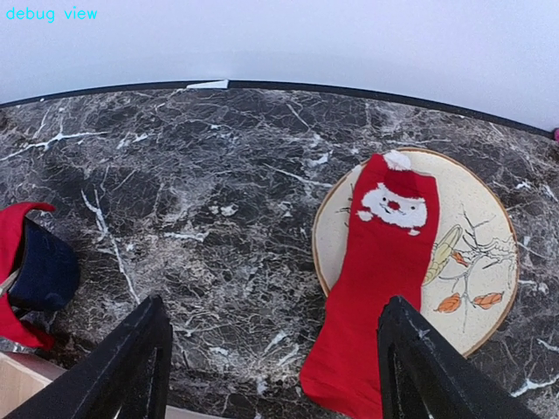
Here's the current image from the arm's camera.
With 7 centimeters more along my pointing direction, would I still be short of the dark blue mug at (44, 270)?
yes
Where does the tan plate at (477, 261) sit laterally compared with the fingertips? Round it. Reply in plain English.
Close to 19 centimeters to the right.
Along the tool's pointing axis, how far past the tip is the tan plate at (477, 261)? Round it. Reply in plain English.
About 12 centimeters along the axis.
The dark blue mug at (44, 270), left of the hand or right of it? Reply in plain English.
Left, as far as I can tell.
